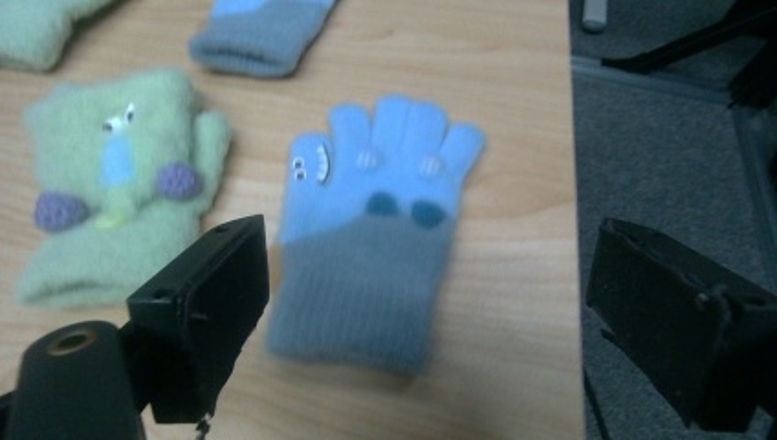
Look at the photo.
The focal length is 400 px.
What gripper opening do I need for the blue glove at (367, 228)? Reply in plain English.
I'd put it at 7.0 centimeters.
Estimate the distance between the camera and the blue glove at (367, 228). Reply in plain English.
15.8 centimeters.
